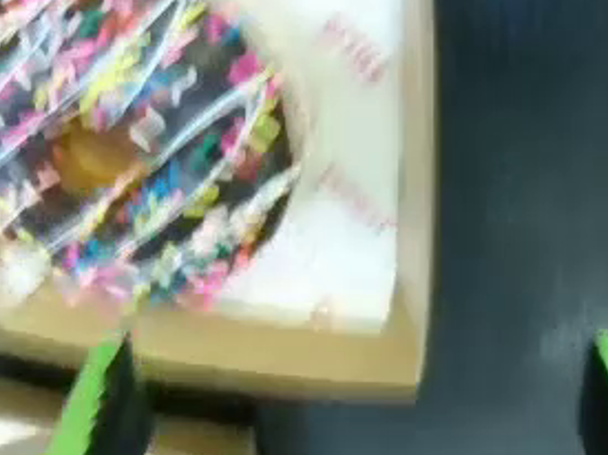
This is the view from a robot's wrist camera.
Prompt: Say the depth of the spot at pixel [120, 58].
A. 17.8 centimetres
B. 10.5 centimetres
C. 30.3 centimetres
Response: A.

Prompt: Say the depth of the spot at pixel [213, 23].
A. 11.3 centimetres
B. 7.4 centimetres
C. 17.3 centimetres
Response: C.

Prompt: Say the depth of the spot at pixel [87, 168].
A. 19.3 centimetres
B. 83.3 centimetres
C. 40.1 centimetres
D. 9.3 centimetres
Response: A.

Prompt: Say the depth of the spot at pixel [162, 151].
A. 73.3 centimetres
B. 36.9 centimetres
C. 18.6 centimetres
D. 145.5 centimetres
Response: C.

